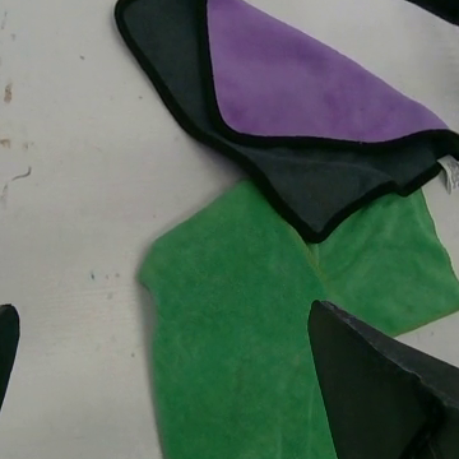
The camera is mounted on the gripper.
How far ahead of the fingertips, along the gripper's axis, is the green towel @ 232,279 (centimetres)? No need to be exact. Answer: 14 cm
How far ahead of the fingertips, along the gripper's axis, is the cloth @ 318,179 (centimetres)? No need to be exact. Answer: 23 cm
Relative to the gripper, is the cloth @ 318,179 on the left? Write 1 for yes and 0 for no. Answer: 0
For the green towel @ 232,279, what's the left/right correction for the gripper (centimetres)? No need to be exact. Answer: 4 cm to the right
